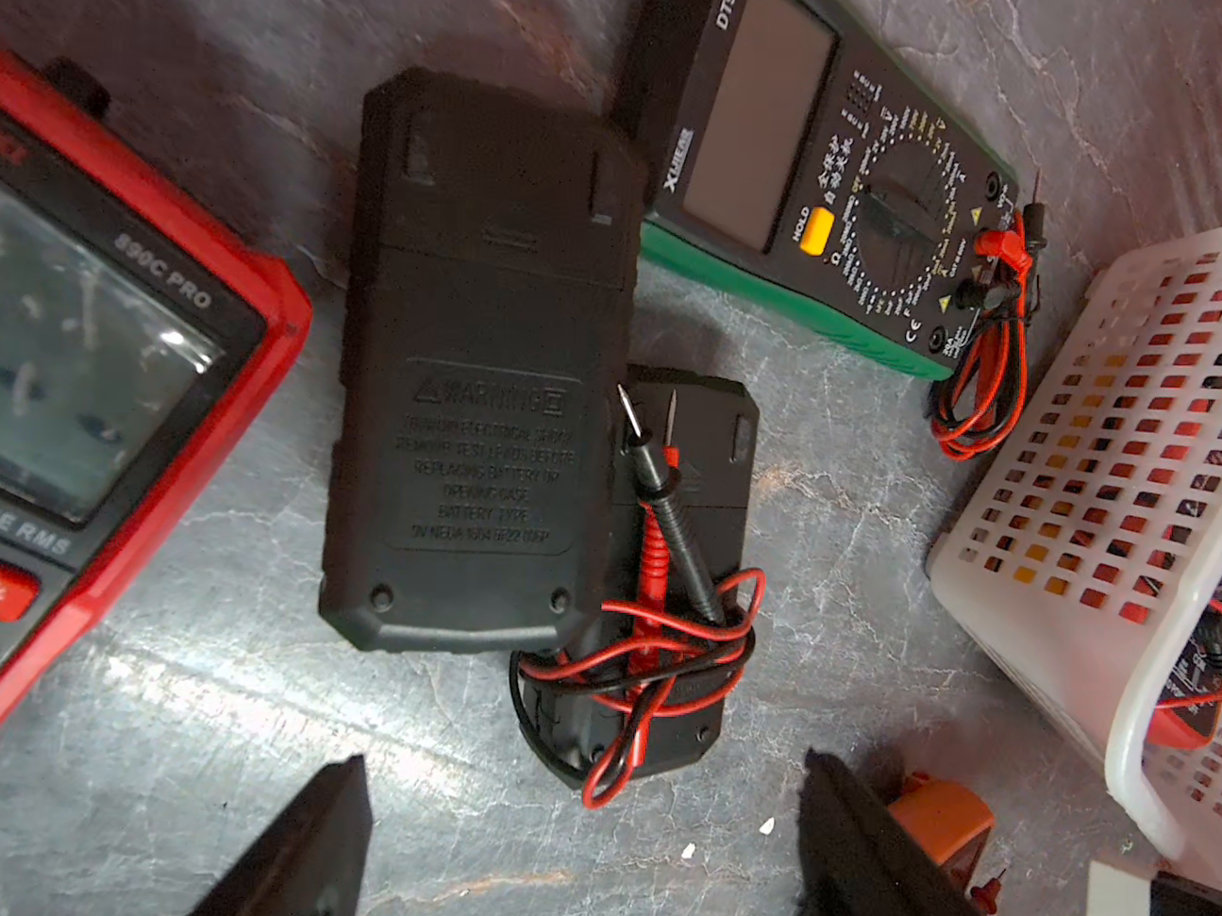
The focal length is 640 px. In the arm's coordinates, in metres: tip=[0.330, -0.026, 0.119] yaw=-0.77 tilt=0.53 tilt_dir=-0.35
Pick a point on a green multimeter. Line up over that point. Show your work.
Green multimeter: at (828, 191)
Going straight down, the gripper lands at: (466, 615)
Error right in the image ≈ 0.129 m
Error up in the image ≈ 0.089 m
Image right, in the arm's axes = (cos(yaw), sin(yaw)) = (cos(-0.77), sin(-0.77)) = (0.718, -0.696)
Image up, in the arm's axes = (-sin(yaw), cos(yaw)) = (0.696, 0.718)
Move = error right · image right + error up · image up = 0.129 · (0.718, -0.696) + 0.089 · (0.696, 0.718) = (0.155, -0.026) m
Goal = tip + move = (0.330, -0.026) + (0.155, -0.026) = (0.485, -0.052) m
Length of the move = √(0.155² + (-0.026)²) = 0.157 m
Already lined up (within 0.02 m)? 0.157 ≥ 0.02, so no
